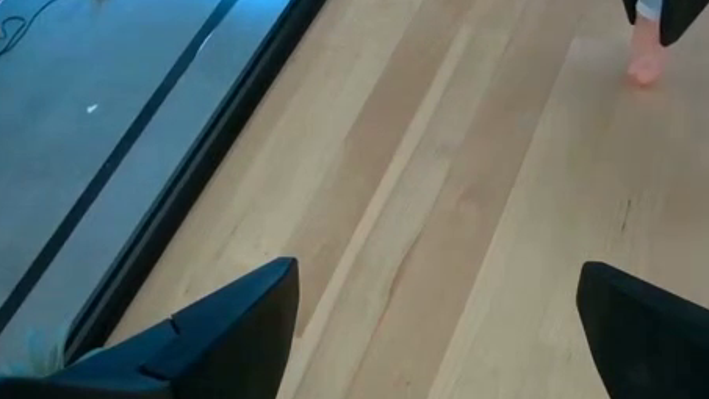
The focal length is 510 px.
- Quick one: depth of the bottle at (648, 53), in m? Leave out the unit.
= 0.346
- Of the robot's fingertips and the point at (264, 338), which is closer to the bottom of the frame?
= the point at (264, 338)
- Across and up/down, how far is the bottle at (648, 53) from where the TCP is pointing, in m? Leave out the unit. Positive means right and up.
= [0.164, 0.031]
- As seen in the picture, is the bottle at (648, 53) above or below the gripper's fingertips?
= above
